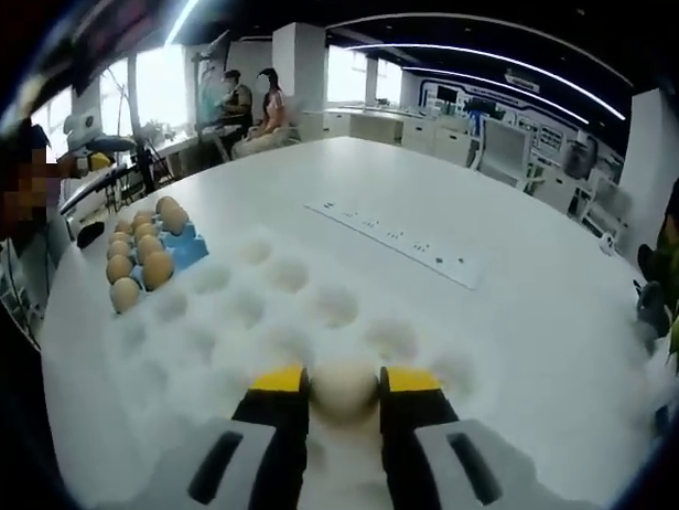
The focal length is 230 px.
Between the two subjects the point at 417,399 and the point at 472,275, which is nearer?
the point at 417,399

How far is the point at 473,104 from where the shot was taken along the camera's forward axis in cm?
371.0

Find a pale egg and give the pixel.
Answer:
[344,386]

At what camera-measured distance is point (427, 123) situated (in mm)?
2025

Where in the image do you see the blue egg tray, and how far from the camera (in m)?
(179, 248), 0.238 m

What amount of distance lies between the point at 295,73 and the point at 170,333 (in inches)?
170.09

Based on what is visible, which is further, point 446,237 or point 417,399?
point 446,237

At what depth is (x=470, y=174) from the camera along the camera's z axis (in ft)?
1.956

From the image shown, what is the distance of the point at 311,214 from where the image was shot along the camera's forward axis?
13.87 inches

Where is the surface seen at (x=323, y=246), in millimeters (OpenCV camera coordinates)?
(-20, -10, 288)

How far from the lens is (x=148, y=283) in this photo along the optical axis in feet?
0.577

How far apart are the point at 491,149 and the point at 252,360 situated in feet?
6.132

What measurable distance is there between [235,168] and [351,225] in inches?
17.35

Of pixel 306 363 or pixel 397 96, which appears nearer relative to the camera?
pixel 306 363

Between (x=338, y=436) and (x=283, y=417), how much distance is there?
0.202 ft

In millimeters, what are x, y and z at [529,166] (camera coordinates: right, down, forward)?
(1312, -625, 1113)

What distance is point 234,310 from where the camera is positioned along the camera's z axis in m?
0.168

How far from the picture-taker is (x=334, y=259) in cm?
26.9

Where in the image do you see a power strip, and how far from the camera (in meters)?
[395, 243], 0.298 meters

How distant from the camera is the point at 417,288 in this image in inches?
9.21

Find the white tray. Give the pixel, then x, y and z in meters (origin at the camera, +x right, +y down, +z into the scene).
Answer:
(241, 318), at (-0.075, 0.049, 0.163)
